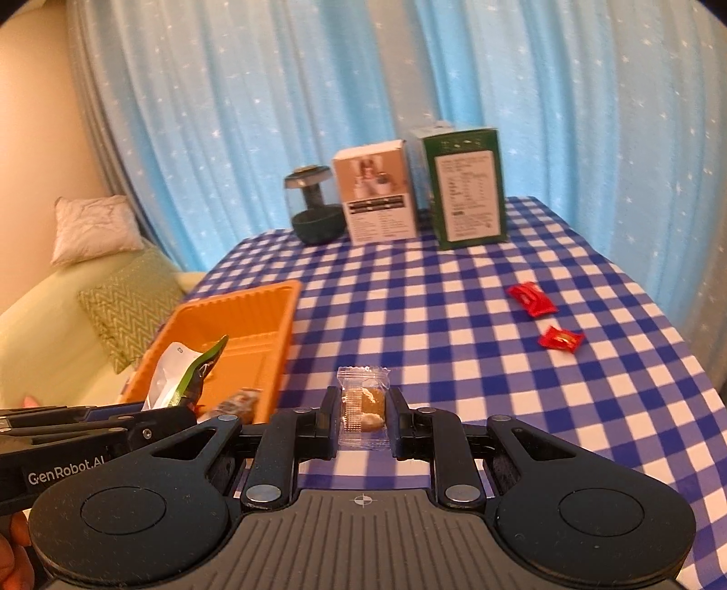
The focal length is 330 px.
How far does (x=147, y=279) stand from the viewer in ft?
3.847

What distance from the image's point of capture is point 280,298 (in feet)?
1.559

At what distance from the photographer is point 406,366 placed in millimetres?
382

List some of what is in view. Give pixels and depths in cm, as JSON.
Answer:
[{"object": "brown snack", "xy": [364, 405], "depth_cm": 13.5}, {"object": "pouch", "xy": [181, 376], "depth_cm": 18.3}, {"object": "blue checked cloth", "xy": [431, 317], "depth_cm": 44.2}, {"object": "bin", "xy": [255, 309], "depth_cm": 48.3}]

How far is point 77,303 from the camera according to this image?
3.300 ft

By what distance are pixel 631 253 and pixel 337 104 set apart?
36.10 inches

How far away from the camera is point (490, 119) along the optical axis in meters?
0.672

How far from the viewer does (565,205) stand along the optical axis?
0.771 metres

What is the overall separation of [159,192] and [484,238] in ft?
4.501

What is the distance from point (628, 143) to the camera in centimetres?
56.5

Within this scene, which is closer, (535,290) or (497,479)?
(497,479)

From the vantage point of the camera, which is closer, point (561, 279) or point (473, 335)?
point (473, 335)

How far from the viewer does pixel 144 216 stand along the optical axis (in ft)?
4.315

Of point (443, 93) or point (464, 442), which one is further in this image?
point (443, 93)

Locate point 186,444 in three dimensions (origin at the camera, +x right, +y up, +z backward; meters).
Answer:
(-0.046, -0.034, -0.076)

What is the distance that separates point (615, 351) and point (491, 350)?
154mm

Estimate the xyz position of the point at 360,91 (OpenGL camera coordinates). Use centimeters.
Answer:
(-0.5, 62.8, -80.9)

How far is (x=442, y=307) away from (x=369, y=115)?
2.263 ft
